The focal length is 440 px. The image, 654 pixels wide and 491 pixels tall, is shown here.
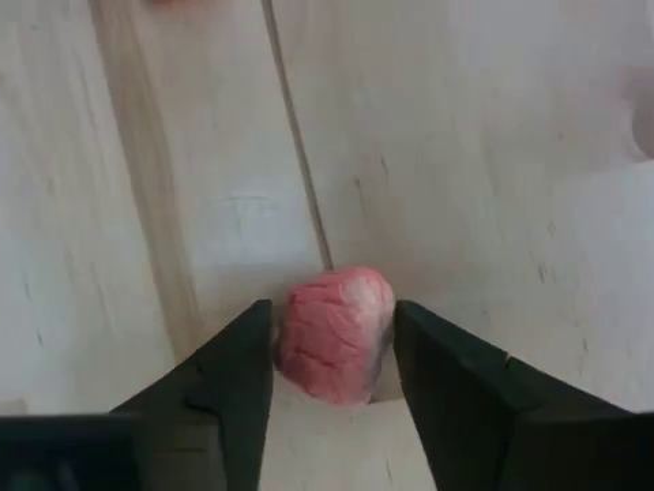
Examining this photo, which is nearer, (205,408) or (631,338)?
(205,408)

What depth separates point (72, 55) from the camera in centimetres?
10.8

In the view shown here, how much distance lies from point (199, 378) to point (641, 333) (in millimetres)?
101

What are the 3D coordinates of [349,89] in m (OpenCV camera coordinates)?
(0.005, -0.037, 0.106)

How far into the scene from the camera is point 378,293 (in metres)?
0.100

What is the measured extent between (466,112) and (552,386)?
0.065m

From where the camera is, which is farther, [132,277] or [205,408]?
[132,277]

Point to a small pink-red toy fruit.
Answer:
(334,334)

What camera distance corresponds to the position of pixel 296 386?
0.100 meters

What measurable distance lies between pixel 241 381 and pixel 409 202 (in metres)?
0.060

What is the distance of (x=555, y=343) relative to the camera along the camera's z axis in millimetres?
108

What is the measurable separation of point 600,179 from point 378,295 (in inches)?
2.31

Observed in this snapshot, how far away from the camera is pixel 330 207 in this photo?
0.353 ft

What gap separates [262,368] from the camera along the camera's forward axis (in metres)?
0.082

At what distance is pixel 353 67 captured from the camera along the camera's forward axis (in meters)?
0.106

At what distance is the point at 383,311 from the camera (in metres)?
0.101

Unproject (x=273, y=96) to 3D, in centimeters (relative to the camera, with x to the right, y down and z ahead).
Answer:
(-1.3, -3.6, 10.7)
